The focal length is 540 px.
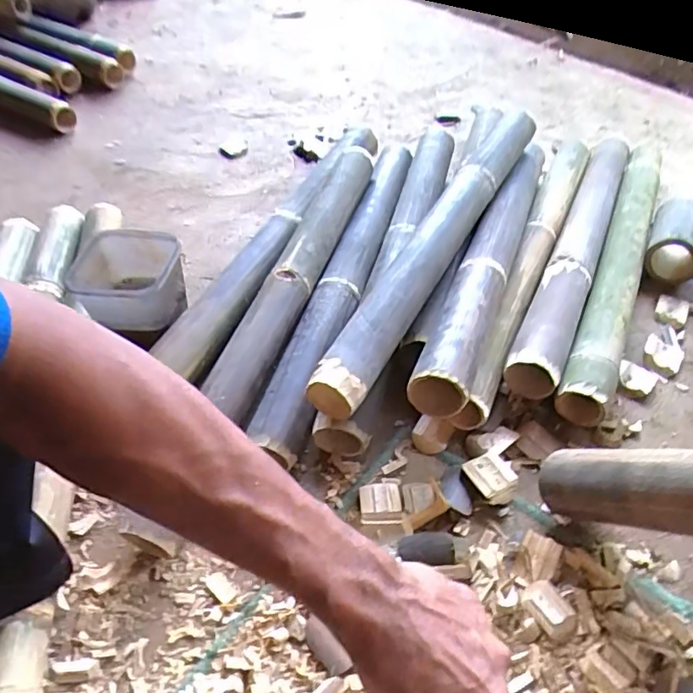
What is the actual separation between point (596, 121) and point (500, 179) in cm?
47.8

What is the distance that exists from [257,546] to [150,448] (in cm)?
7.9

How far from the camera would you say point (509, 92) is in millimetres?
1186

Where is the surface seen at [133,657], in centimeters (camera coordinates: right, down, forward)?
(-19.2, 28.2, 48.8)

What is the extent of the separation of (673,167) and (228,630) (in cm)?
104.8

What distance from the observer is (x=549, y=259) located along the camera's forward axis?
760 millimetres

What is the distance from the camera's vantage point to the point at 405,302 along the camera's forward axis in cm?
60.6

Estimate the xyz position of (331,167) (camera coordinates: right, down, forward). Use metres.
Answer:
(-0.023, -0.285, 0.879)

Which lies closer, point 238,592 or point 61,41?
point 238,592

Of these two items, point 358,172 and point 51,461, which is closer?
point 51,461

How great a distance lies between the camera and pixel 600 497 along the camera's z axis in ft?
1.62

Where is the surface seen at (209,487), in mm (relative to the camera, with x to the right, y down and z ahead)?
(-73, 75, 288)

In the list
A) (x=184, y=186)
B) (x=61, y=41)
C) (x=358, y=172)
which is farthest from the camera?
(x=61, y=41)

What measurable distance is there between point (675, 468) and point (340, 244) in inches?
19.80

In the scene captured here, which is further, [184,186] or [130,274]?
[184,186]

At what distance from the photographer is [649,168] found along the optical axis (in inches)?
35.21

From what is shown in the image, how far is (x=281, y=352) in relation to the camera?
652mm

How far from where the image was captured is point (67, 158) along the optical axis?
103.7 centimetres

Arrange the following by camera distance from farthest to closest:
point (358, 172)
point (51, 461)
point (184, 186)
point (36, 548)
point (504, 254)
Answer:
1. point (184, 186)
2. point (358, 172)
3. point (504, 254)
4. point (36, 548)
5. point (51, 461)

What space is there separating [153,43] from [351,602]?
1.48 metres

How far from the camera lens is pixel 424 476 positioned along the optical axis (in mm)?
597

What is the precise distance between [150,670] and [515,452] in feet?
1.41

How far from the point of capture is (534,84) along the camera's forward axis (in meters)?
1.19
